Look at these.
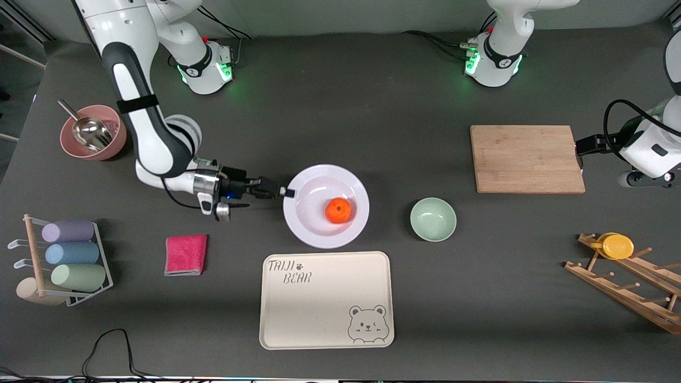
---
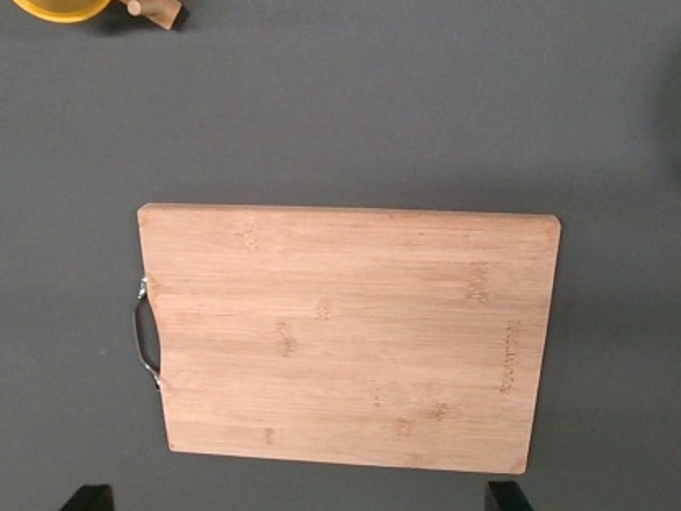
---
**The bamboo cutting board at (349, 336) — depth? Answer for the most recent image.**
53.1 cm

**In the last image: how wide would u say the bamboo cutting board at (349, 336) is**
32.8 cm

